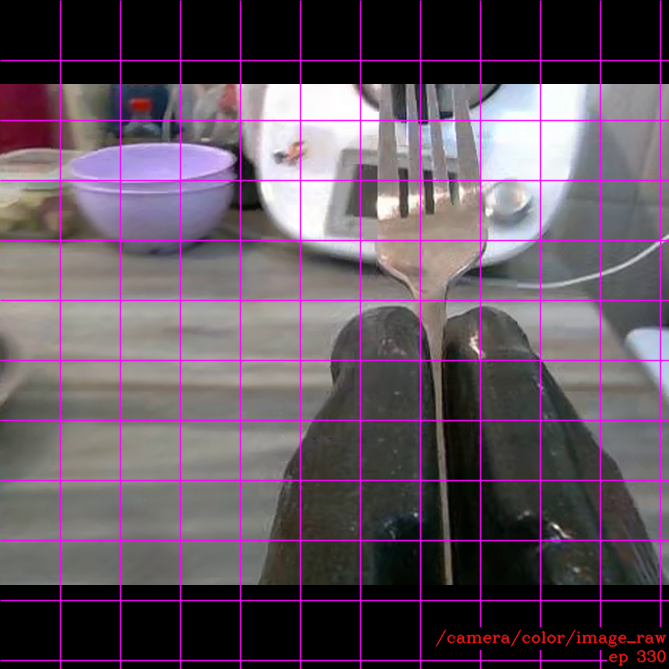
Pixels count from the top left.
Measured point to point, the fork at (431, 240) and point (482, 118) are 0.447m apart.
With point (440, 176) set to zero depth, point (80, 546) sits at 0.103m.
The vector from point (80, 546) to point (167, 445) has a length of 0.065m.
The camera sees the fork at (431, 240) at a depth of 0.121m.
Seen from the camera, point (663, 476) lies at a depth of 0.274m.
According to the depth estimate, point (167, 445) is 0.292m from the camera.
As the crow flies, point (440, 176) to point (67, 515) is 0.207m.
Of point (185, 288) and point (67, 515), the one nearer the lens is point (67, 515).
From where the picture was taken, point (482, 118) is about 0.516m away.
